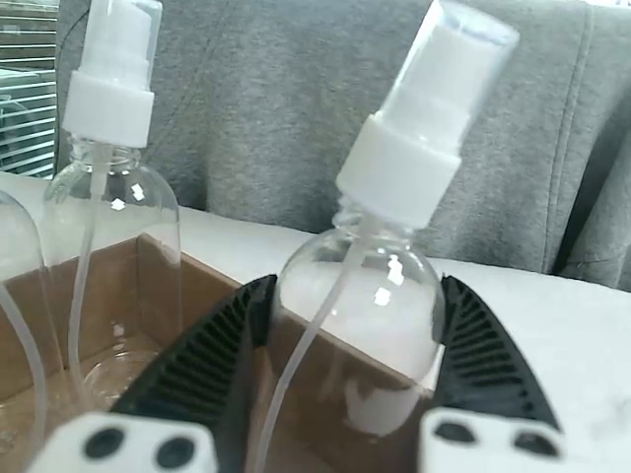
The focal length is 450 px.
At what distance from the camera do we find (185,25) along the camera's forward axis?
0.323 m

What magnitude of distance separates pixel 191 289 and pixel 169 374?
0.098 meters

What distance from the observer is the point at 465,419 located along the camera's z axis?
0.077m

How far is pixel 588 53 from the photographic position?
11.07 inches

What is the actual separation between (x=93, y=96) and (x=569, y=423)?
0.745ft

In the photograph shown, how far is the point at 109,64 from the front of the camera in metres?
0.122

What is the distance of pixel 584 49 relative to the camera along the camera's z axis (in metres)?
0.280

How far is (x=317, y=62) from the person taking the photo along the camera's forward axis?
0.310 metres

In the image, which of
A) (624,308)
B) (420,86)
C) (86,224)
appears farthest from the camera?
(624,308)

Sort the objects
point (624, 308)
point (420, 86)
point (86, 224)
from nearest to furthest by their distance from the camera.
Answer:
point (420, 86), point (86, 224), point (624, 308)

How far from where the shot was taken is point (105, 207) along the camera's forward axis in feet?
0.446

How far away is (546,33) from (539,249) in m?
0.153

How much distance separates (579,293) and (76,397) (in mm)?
302

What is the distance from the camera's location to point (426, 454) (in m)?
0.069

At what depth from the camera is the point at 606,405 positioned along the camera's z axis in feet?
0.692

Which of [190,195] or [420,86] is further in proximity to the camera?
[190,195]

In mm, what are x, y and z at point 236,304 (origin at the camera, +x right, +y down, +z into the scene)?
(-20, 20, 121)

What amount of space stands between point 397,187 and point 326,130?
23.4cm

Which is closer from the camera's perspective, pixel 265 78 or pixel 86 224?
pixel 86 224

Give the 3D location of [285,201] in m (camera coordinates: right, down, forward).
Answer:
(-0.020, -0.024, 0.361)

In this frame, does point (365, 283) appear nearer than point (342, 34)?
Yes

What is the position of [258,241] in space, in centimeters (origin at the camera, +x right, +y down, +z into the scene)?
(-4.0, 0.8, 34.3)

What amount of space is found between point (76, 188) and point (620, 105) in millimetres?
331
